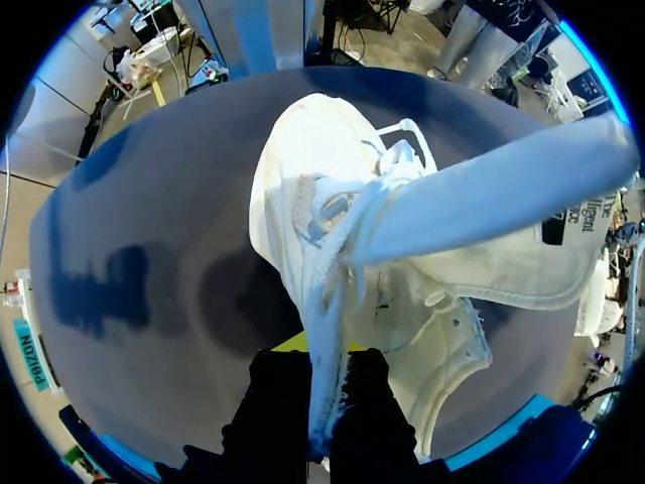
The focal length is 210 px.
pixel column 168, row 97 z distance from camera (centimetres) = 92.4
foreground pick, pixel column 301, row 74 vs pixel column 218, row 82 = pixel column 301, row 74
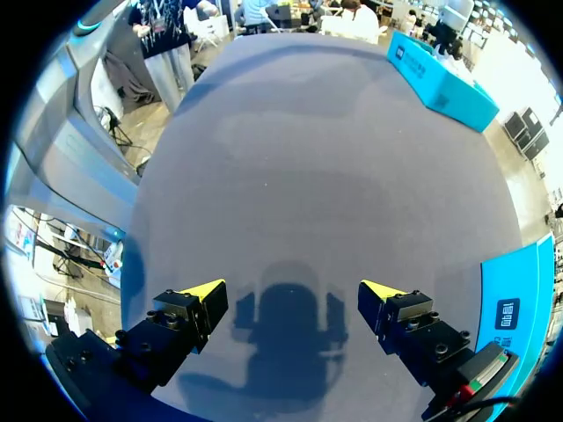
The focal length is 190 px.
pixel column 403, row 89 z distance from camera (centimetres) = 36.5
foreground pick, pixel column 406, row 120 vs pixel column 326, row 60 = pixel column 406, row 120
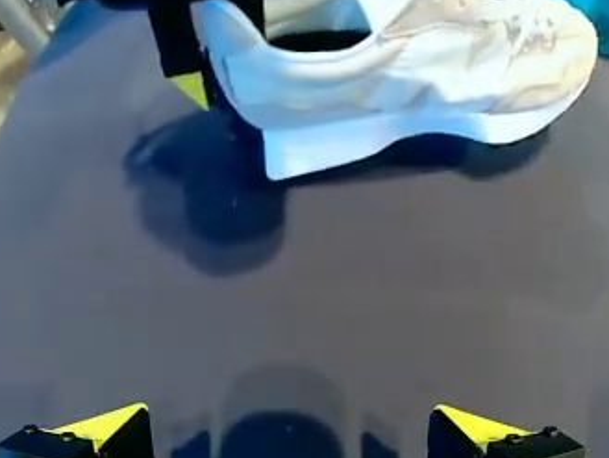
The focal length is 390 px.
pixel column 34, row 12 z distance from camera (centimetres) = 121.4
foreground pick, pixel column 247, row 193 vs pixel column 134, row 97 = pixel column 247, row 193
